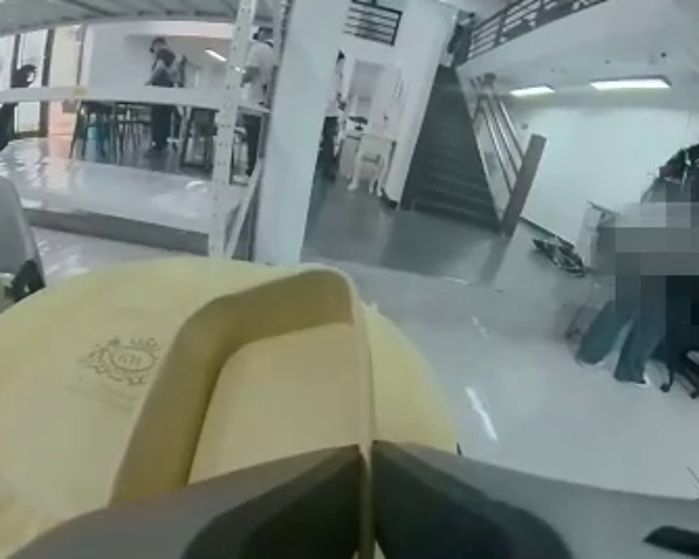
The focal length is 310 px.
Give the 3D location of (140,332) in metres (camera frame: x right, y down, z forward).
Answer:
(-0.219, 0.055, 0.298)

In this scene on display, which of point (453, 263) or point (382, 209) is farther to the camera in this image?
point (382, 209)

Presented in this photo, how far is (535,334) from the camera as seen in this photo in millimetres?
2066

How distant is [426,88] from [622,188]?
2756 millimetres

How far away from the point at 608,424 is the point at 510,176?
333.6 centimetres

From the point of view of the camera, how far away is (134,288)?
1.428 ft

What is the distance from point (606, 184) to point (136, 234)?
5.04 m

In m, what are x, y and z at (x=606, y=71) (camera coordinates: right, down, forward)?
(3.278, -2.730, 2.871)

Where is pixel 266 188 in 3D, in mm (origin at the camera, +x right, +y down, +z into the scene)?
(-397, -429, 1439)

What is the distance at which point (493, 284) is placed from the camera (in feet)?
6.48

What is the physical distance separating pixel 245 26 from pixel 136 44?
6700mm

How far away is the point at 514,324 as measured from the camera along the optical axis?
79.62 inches

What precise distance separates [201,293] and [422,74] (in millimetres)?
3482

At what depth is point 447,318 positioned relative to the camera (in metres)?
1.98

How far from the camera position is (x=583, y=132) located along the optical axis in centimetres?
370.6

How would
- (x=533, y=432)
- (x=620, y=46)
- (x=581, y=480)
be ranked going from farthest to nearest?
(x=620, y=46) > (x=533, y=432) > (x=581, y=480)

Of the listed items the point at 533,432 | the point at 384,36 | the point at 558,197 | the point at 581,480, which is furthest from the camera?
the point at 384,36

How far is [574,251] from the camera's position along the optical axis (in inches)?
129.66

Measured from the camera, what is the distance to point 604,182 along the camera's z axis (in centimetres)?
334.3

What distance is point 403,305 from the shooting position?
6.360 feet

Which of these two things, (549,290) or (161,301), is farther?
(549,290)

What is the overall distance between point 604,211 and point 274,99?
3610mm

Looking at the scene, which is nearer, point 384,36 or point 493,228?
point 493,228
